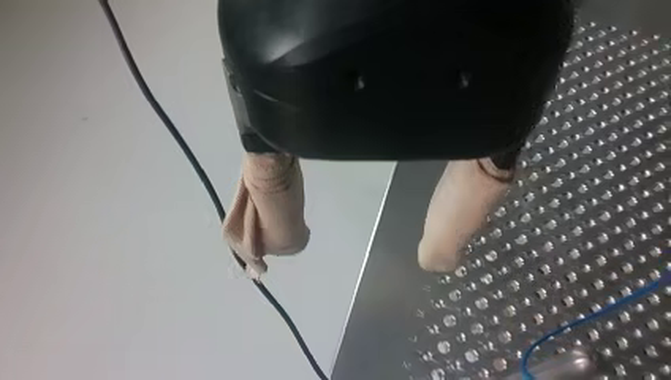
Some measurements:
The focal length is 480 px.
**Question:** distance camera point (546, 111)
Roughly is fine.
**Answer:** 437 millimeters

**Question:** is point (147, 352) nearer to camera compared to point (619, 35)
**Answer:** No

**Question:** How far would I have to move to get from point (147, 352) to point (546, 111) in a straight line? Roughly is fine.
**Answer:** 940 millimeters

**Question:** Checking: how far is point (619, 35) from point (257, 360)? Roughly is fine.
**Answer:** 869 millimeters

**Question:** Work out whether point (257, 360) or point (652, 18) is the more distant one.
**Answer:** Point (257, 360)

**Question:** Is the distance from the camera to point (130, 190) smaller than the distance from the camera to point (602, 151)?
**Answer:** No

